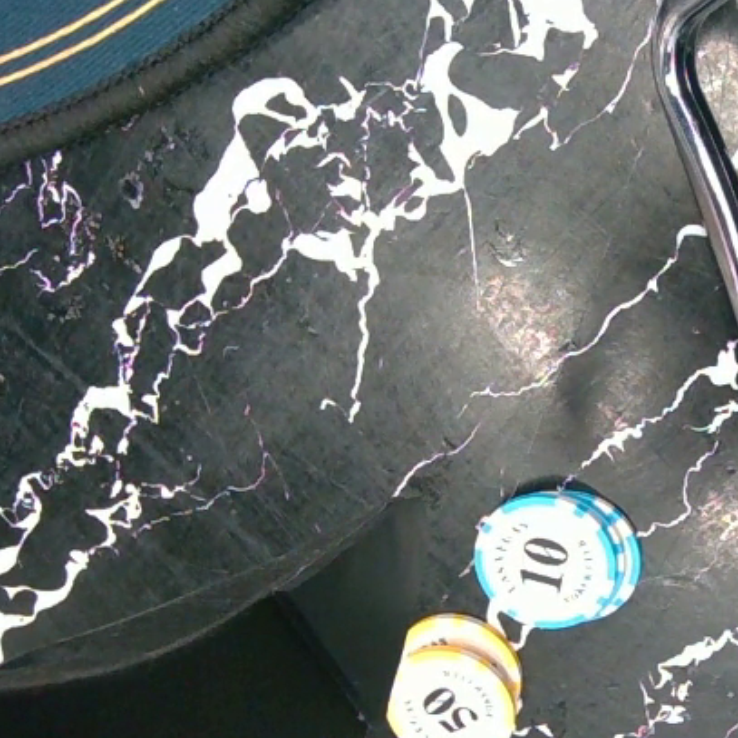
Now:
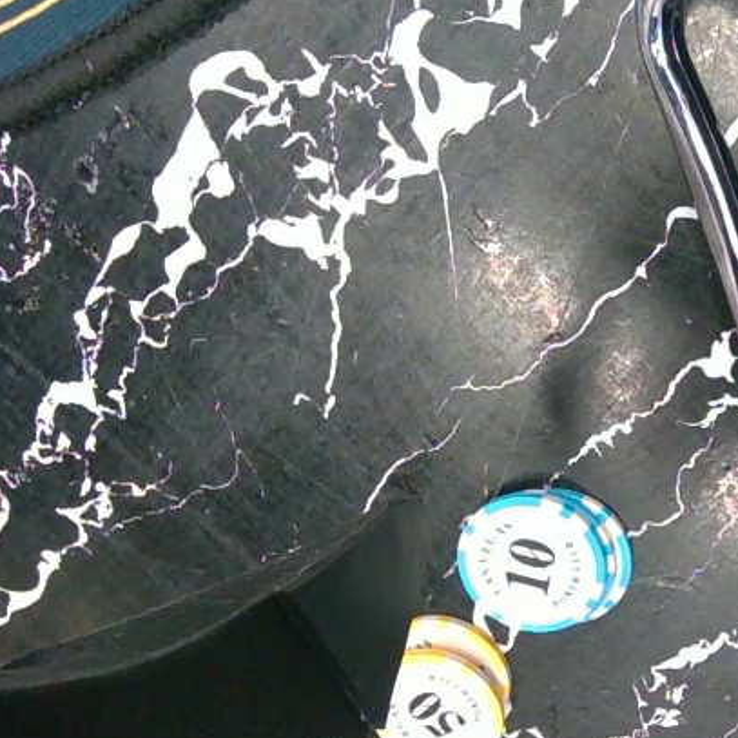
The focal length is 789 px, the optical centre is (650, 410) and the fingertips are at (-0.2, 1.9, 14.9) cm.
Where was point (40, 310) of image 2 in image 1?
[81, 319]
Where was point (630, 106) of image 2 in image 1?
[643, 131]
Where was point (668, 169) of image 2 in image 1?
[679, 190]
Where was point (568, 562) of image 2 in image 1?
[580, 560]
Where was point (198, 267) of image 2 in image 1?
[233, 278]
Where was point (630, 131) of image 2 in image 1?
[643, 155]
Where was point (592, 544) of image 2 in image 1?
[603, 543]
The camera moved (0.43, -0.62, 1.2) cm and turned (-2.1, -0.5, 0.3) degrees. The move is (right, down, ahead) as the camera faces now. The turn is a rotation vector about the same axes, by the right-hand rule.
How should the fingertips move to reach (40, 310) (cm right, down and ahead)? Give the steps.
Match in image 1: (81, 319)
Lens distortion: small
With the camera's turn undone = (81, 319) rotated by (2.1, 0.5, -0.3) degrees = (88, 293)
Parallax in x = 88 − 40 = 48 px
Pixels from centre = 88 − 650 = -562 px
Depth = (focal length × move right − pixels from centre × move ahead) ÷ parallax = (789 × 0.43 − (-562) × 1.2) ÷ 48 = (339.27 − (-674.4)) ÷ 48 = 1013.67 ÷ 48 = 21.1 cm
Right of the camera ≈ -16.6 cm
Down from the camera ≈ -2.7 cm
From the fingertips = (right, down, depth) − fingertips = (-16.6, -2.7, 21.1) − (-0.2, 1.9, 14.9) = (-16.4, -4.6, 6.2) cm
Would the fingertips close on that exact spot? no
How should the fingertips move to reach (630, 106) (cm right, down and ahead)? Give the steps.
Match in image 1: (643, 131)
Lens distortion: small
With the camera's turn undone = (643, 131) rotated by (2.1, 0.5, -0.3) degrees = (648, 98)
Parallax in x = 648 − 630 = 18 px
Pixels from centre = 648 − 650 = -2 px
Depth = (focal length × move right − pixels from centre × move ahead) ÷ parallax = (789 × 0.43 − (-2) × 1.2) ÷ 18 = (339.27 − (-2.4)) ÷ 18 = 341.67 ÷ 18 = 19.0 cm
Right of the camera = (x − centre x) × depth ÷ focal length = (630 − 650) × 19.0 ÷ 789 = -0.5 cm
Down from the camera = (y − centre y) × depth ÷ focal length = (106 − 410) × 19.0 ÷ 789 = -7.3 cm
From the fingertips = (right, down, depth) − fingertips = (-0.5, -7.3, 19.0) − (-0.2, 1.9, 14.9) = (-0.3, -9.2, 4.1) cm
Would the fingertips close on that exact spot? no
